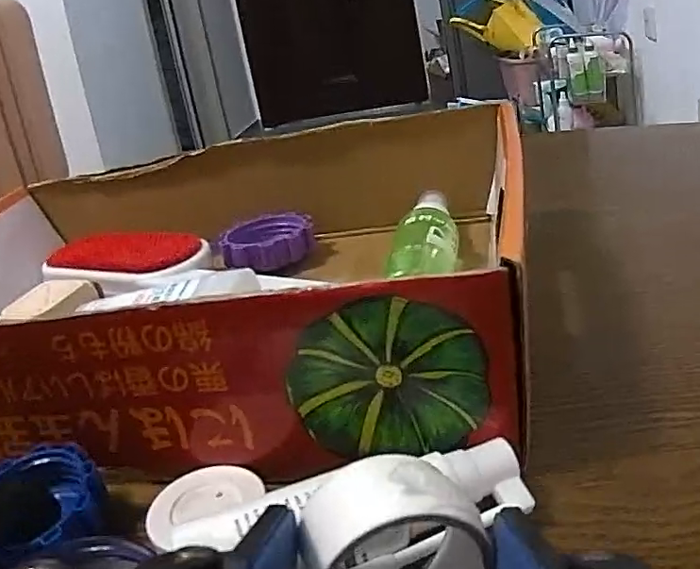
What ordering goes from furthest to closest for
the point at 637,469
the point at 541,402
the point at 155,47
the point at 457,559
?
the point at 155,47 > the point at 541,402 > the point at 637,469 > the point at 457,559

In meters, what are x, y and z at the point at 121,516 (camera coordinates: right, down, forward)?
(-0.080, 0.078, 0.224)

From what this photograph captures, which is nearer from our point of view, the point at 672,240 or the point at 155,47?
the point at 672,240

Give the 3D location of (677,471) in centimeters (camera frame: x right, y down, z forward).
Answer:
(10.1, 5.6, 19.4)

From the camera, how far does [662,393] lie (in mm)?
230

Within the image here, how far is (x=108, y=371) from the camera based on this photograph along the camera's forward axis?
0.21 m

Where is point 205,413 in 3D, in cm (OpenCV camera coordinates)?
(-4.6, 4.0, 21.6)

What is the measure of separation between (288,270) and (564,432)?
207 millimetres

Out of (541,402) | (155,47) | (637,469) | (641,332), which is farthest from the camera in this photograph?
(155,47)

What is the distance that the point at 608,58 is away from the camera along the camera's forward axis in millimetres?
1827

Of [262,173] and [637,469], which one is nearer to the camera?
[637,469]

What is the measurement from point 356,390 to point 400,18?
470.6 centimetres

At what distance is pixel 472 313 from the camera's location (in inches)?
7.18

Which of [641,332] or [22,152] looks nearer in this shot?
[641,332]

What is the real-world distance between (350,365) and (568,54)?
181.0cm

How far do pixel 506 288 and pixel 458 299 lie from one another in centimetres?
1.3

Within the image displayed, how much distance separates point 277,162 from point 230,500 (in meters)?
0.25

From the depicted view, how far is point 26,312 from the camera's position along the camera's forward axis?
32.8 cm

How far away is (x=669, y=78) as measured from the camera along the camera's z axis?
61.57 inches

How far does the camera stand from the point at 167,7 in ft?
11.96

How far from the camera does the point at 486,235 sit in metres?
0.38

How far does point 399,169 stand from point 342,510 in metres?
0.28

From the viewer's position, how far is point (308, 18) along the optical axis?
4592 mm
